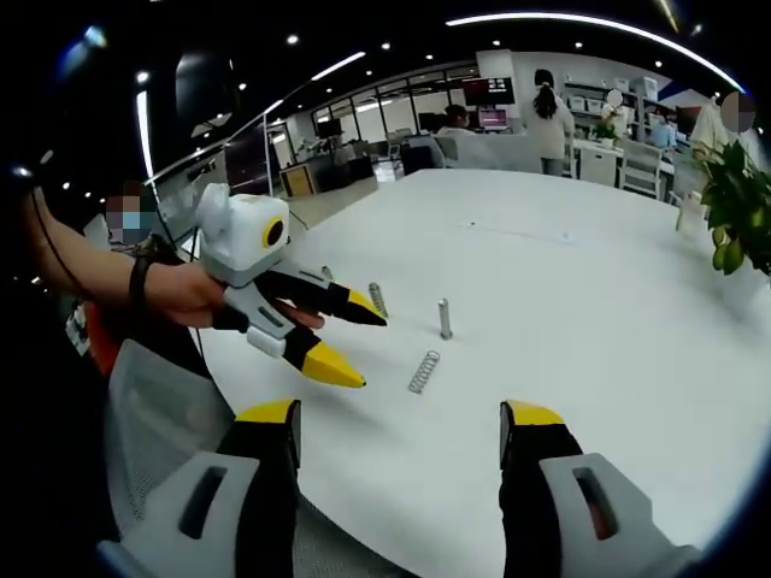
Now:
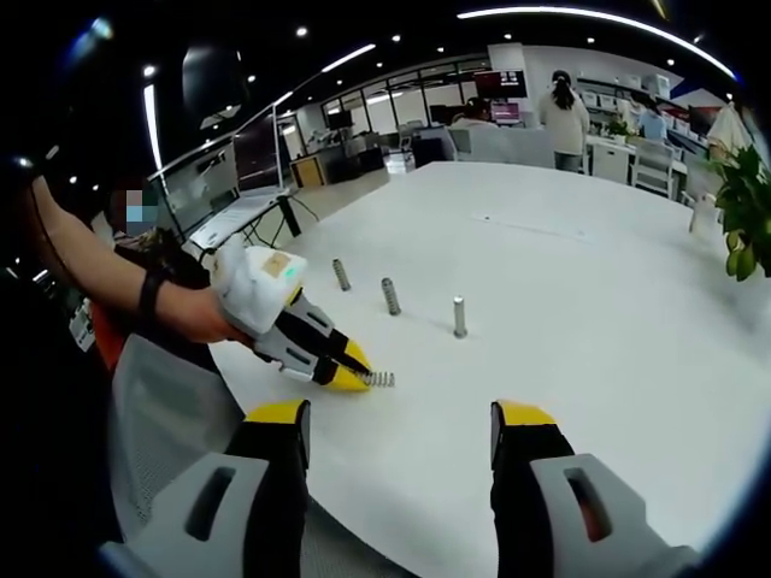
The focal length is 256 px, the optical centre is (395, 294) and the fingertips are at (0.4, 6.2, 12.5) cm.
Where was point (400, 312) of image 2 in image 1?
[387, 316]
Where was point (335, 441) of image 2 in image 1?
[327, 442]
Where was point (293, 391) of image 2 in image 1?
[283, 391]
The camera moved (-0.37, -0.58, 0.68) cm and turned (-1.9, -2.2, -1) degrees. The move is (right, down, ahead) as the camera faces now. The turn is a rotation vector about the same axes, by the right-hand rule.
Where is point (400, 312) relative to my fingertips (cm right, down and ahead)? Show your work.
Match in image 1: (387, 316)
Lens distortion: small
Without the rotation = (387, 316) rotated by (1.9, 2.2, 1) degrees = (397, 307)
Shift in y = 307 - 312 = -5 px, too small to triangulate
Depth by eye ≈ 36.3 cm
Right of the camera = (x - centre x) · depth / focal length = (400 - 395) · 36.3 / 256 = 0.7 cm
Down from the camera = (y - centre y) · depth / focal length = (312 - 294) · 36.3 / 256 = 2.6 cm
From the fingertips = (right, down, depth) - fingertips = (0.7, 2.6, 36.3) - (0.4, 6.2, 12.5) = (0.3, -3.6, 23.8) cm
Between the fingers? no
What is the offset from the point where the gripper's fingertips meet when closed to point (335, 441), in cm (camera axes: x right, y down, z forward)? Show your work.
Match in image 1: (327, 442)
Lens distortion: too large to triangulate
Depth by eye ≈ 23.0 cm
Right of the camera ≈ -6.3 cm
Down from the camera ≈ 15.4 cm
From the fingertips = (right, down, depth) - fingertips = (-6.3, 15.4, 23.0) - (0.4, 6.2, 12.5) = (-6.7, 9.2, 10.5) cm
Between the fingers? no
